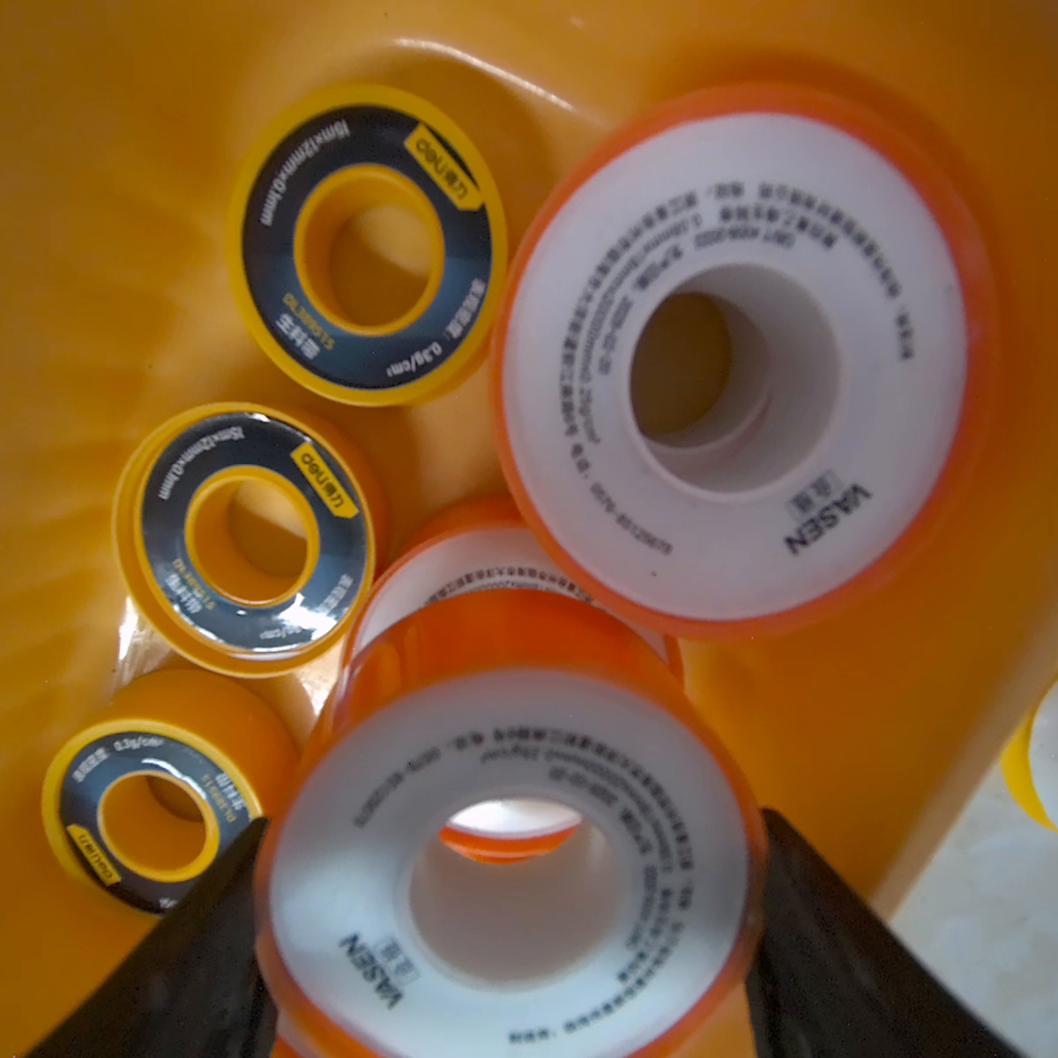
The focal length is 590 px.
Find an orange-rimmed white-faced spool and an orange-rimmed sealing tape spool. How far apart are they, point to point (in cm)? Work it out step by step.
Orange-rimmed white-faced spool: pixel (767, 200), depth ≈ 8.6 cm
Orange-rimmed sealing tape spool: pixel (584, 949), depth ≈ 9.1 cm
Offset across the image ≈ 10.8 cm
Depth offset = 9.1 − 8.6 = 0.5 cm
Total distance = √(offset across the image² + depth offset²) = √(10.8² + 0.5²) = 10.8 cm
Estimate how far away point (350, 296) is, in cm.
12.7
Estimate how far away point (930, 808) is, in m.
0.09
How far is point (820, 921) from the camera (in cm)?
7.2
